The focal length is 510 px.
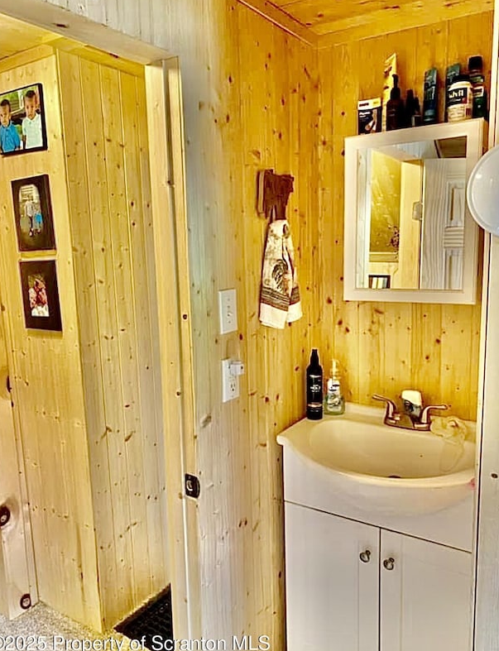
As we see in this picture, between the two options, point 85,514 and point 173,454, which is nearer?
point 173,454

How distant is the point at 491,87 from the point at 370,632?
1.59m

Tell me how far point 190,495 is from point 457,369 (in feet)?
3.34

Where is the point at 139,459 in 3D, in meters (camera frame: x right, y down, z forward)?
(-0.48, 0.59, 2.26)

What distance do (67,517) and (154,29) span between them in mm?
1853

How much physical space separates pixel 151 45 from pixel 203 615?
1544mm

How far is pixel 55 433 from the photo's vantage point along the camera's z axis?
2.12 m

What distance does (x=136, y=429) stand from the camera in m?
2.23

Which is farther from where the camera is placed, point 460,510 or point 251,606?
point 251,606

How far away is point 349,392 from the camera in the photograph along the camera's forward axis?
6.75 ft

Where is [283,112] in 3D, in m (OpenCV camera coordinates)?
(0.12, -0.73, 1.76)

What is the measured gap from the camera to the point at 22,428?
227 centimetres

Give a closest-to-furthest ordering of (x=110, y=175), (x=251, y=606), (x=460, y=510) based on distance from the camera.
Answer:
1. (x=460, y=510)
2. (x=251, y=606)
3. (x=110, y=175)

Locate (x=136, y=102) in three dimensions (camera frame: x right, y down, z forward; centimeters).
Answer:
(-47, -93, 214)

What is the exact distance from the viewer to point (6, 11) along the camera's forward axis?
0.99m

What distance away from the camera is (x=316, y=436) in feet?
6.11

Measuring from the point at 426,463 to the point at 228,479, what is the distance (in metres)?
0.70

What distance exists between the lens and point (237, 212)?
5.10ft

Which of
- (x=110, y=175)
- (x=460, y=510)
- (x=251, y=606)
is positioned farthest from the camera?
(x=110, y=175)

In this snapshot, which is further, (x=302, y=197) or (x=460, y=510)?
(x=302, y=197)

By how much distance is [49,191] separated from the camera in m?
1.93

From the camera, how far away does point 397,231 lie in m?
1.76

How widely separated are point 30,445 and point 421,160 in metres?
1.94
